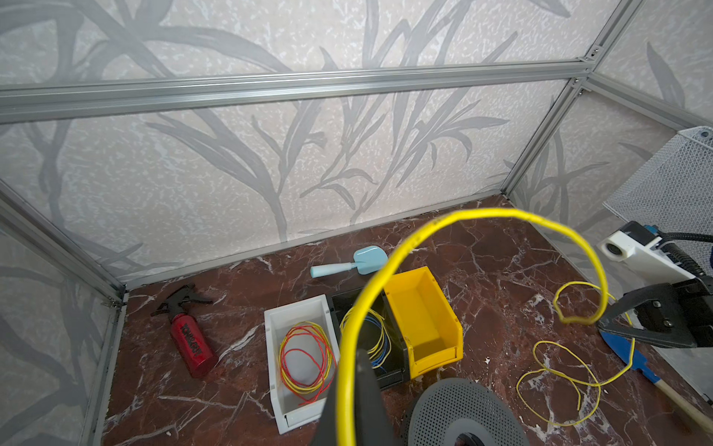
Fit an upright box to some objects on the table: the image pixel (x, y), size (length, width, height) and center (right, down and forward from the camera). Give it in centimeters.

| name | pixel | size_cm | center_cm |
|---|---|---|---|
| red spray bottle | [199, 358] | [18.6, 8.3, 4.6] | [-32.5, 19.6, 50.4] |
| light blue toy shovel | [370, 259] | [19.5, 6.1, 3.3] | [-1.8, 9.4, 64.0] |

